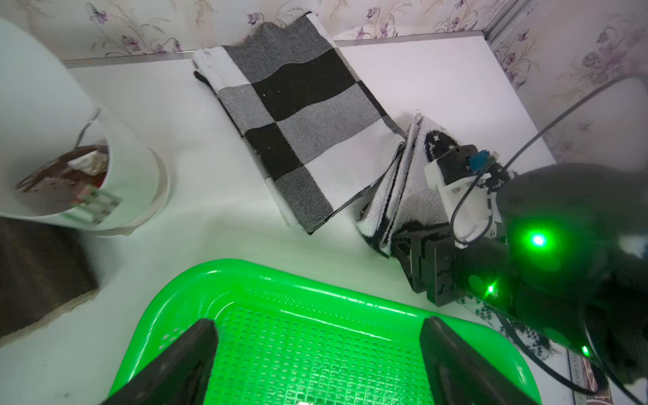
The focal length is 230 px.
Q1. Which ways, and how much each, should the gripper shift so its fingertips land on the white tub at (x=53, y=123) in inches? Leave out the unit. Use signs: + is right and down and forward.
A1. [-9, -2, +6]

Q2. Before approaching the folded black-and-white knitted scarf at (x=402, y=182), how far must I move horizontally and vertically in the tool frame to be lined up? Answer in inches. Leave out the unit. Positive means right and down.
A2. [+5, +2]

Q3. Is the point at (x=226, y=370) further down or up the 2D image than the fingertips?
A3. down

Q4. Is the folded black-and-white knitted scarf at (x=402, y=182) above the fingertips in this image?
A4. yes

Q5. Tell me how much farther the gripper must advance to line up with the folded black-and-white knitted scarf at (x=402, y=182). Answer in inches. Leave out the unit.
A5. 10

